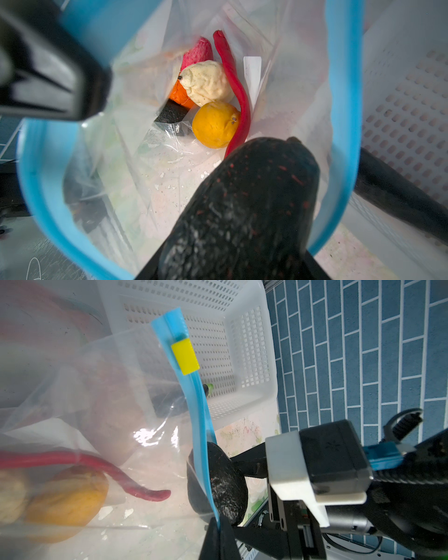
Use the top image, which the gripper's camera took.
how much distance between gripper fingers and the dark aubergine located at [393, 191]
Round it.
18cm.

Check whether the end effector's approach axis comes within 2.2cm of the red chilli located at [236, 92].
No.

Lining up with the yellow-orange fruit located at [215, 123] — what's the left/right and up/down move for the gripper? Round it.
Left 1cm, up 2cm.

